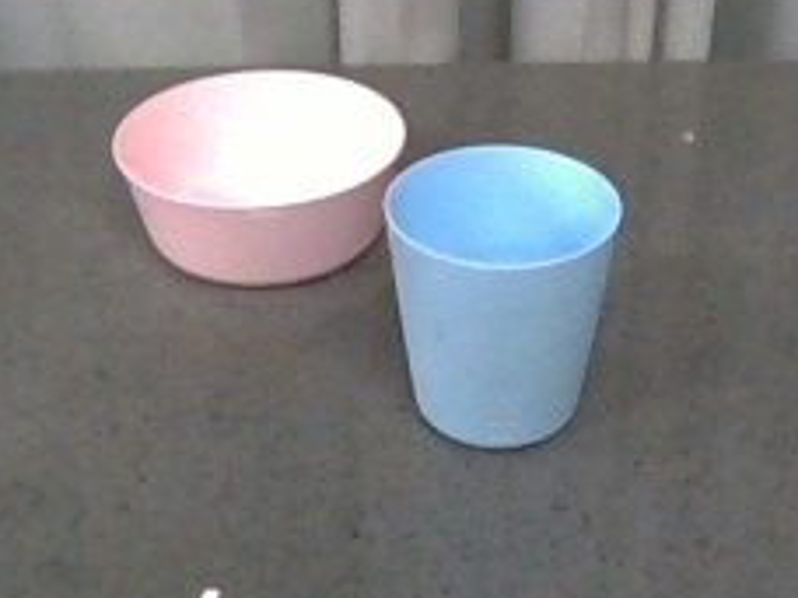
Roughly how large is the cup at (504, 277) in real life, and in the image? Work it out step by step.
Physical size ≈ 10.6 cm
Endpoints: (504, 145), (504, 445)
Size in pixels = 445 − 145 = 300 px
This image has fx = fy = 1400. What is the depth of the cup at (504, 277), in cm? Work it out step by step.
Depth = focal length × physical size ÷ size in pixels = 1400 × 10.6 ÷ 300 = 49.5 cm
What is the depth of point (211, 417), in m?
0.495
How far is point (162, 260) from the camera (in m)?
0.583
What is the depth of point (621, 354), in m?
0.527
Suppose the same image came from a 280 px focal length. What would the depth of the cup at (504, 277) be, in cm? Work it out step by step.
Depth = focal length × physical size ÷ size in pixels = 280 × 10.6 ÷ 300 = 9.9 cm
